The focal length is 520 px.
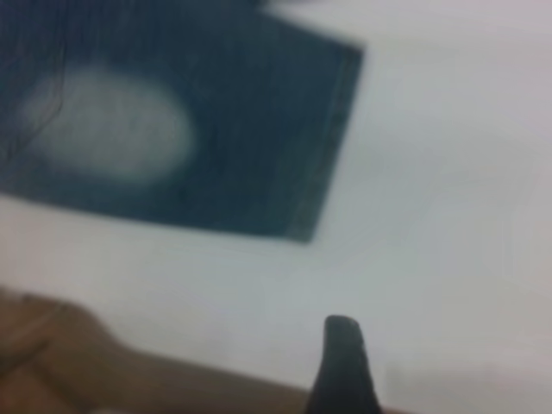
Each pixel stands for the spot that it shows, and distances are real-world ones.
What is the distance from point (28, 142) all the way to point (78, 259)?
12.4 cm

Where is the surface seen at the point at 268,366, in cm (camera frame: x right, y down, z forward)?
(-0.2, 11.4, 38.7)

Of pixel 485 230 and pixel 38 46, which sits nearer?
pixel 485 230

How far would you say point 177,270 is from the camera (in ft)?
1.370

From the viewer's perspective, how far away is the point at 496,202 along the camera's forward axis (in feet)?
1.280

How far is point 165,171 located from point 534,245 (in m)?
0.291

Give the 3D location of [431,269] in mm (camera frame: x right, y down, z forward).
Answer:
(117, 42, 385)

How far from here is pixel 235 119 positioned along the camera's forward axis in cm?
44.7

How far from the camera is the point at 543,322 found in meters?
0.363

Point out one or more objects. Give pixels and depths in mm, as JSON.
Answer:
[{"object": "leg", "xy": [216, 129], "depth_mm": 447}]

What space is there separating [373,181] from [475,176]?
75mm

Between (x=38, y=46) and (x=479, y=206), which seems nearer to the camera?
(x=479, y=206)

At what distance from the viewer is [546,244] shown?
37.6 cm

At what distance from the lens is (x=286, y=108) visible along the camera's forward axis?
0.441 m

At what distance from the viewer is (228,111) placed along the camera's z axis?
1.477ft

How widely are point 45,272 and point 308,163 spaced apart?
0.234 m

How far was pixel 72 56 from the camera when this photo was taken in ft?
1.618
